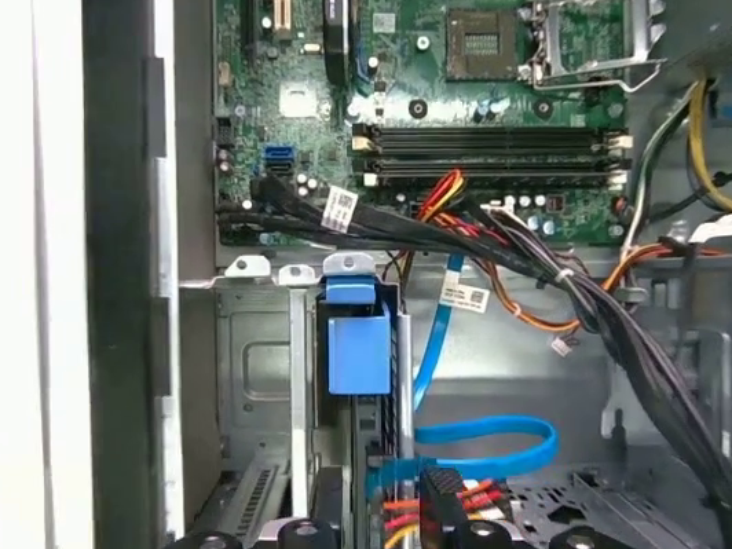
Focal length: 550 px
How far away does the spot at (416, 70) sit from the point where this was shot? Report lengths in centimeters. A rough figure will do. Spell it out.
thirty-three centimetres

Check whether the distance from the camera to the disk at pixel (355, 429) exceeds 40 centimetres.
no

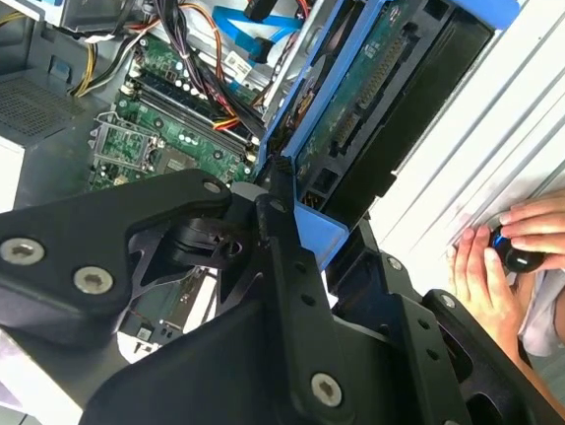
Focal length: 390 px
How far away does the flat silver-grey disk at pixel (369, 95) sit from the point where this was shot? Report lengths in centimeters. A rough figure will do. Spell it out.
eleven centimetres

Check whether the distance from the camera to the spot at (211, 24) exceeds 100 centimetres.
no

